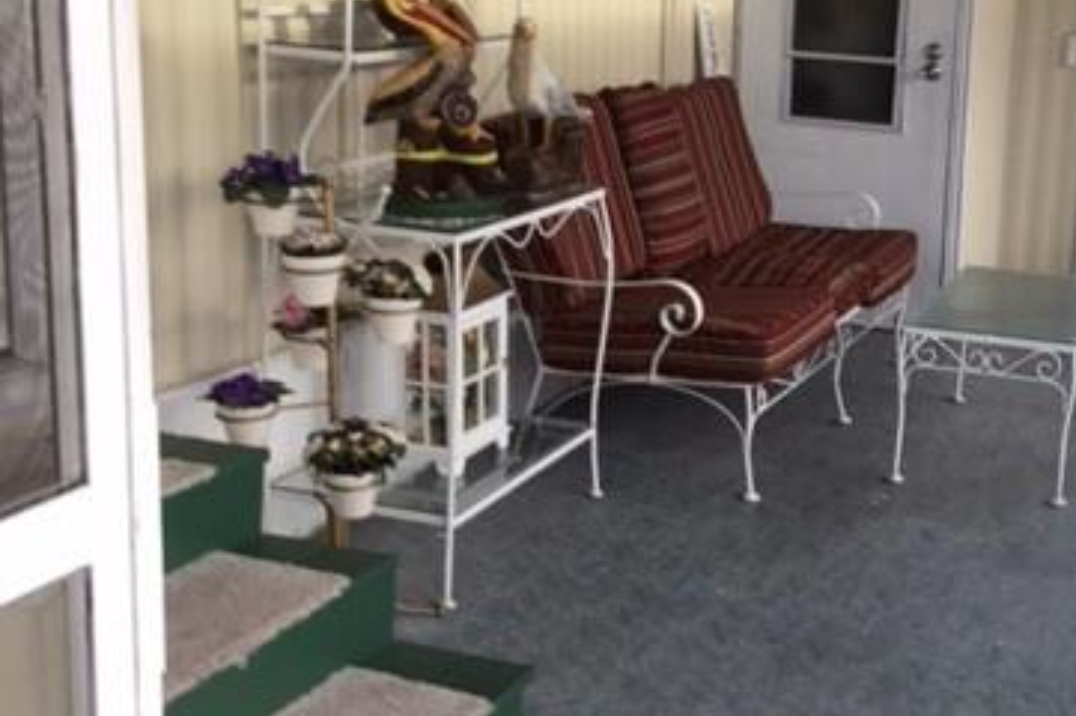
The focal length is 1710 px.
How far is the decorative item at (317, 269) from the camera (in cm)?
330.8
